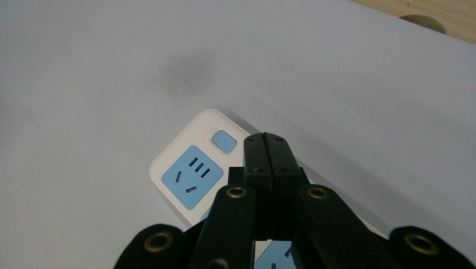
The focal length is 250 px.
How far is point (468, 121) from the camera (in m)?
0.169
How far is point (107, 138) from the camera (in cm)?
23.2
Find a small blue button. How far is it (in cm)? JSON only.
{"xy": [223, 140], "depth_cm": 17.3}
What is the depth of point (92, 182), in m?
0.216
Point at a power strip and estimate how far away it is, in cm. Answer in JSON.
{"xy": [193, 173], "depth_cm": 16.8}
